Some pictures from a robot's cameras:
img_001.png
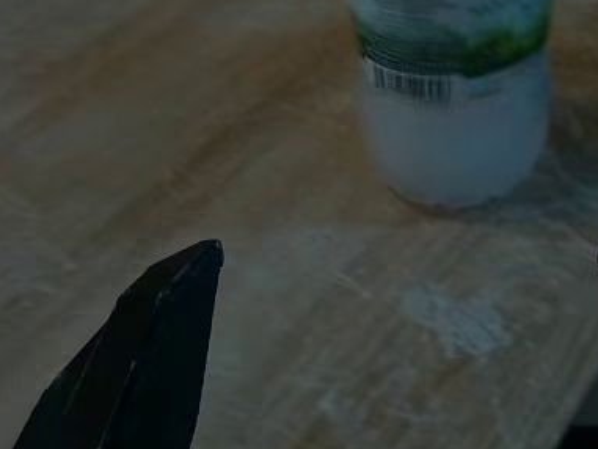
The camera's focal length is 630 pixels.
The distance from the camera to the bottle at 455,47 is 17.5 centimeters.
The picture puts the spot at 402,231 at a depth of 22.2 centimeters.
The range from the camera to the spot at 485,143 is 20.3 centimeters.
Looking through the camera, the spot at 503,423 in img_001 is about 17.5 centimeters away.
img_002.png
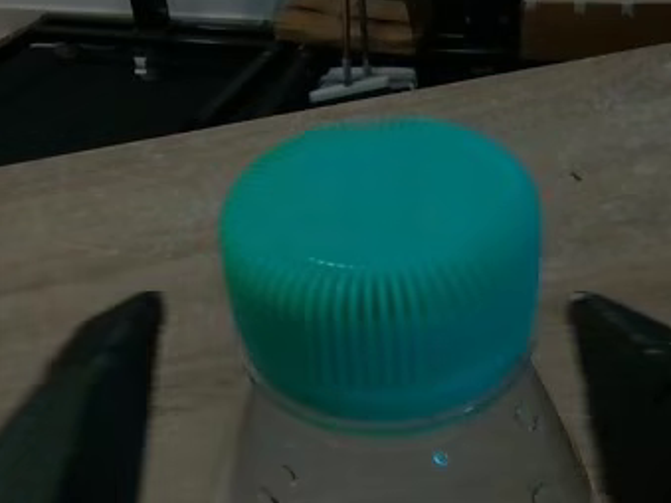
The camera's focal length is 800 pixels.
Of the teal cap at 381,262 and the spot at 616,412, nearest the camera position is the teal cap at 381,262.
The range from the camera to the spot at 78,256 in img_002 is 47.7 centimeters.
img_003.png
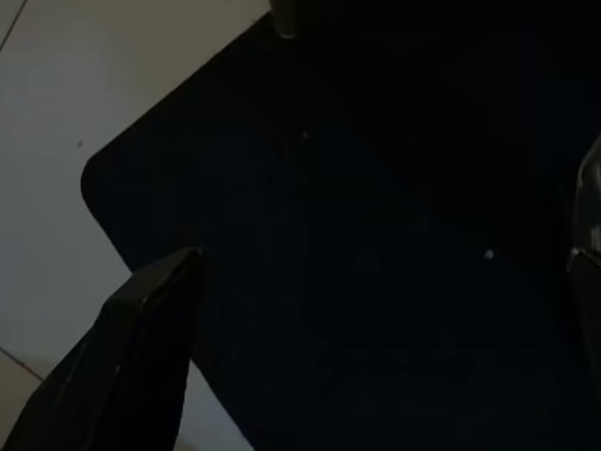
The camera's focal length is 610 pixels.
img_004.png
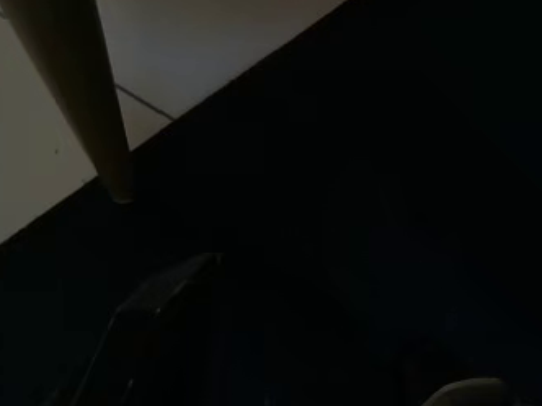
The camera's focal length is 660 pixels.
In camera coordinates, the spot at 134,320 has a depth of 8.5 centimeters.
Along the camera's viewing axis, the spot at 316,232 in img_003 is 68.4 centimeters out.
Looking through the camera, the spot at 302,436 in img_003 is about 71.2 centimeters away.
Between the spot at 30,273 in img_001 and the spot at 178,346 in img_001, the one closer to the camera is the spot at 178,346 in img_001.
